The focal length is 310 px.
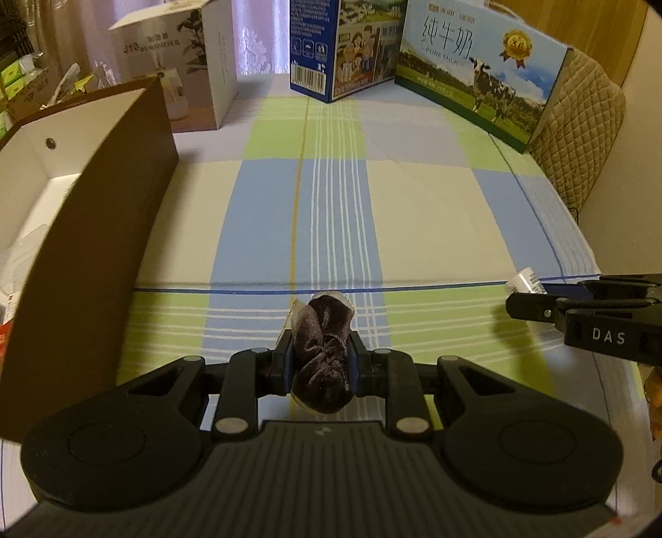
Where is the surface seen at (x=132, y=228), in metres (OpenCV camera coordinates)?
(-0.166, -0.030, 0.231)

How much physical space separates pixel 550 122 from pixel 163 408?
2.498 feet

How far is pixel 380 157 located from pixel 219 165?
191 millimetres

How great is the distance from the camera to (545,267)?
274mm

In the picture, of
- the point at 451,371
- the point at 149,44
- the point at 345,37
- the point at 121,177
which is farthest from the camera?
the point at 345,37

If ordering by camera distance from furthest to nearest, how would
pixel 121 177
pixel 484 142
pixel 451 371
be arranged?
1. pixel 484 142
2. pixel 121 177
3. pixel 451 371

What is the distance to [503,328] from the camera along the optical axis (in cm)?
23.3

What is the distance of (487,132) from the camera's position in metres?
0.42

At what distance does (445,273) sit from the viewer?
264 millimetres

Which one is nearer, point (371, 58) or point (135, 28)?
point (135, 28)

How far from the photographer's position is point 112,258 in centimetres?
19.9

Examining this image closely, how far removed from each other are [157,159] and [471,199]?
1.143ft

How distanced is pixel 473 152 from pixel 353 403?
37.0 cm

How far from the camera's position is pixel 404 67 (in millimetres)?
458

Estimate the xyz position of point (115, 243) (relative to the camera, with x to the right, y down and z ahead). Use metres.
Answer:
(-0.163, -0.015, 0.202)

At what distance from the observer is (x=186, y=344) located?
0.21m

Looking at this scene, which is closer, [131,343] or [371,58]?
[131,343]

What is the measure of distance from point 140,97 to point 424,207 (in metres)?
0.30

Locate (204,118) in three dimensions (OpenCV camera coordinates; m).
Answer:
(-0.159, -0.191, 0.358)

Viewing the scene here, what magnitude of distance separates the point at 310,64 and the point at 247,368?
17.69 inches

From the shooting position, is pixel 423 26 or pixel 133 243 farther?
pixel 423 26

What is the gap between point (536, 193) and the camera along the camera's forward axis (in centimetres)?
34.4

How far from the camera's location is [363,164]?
343mm
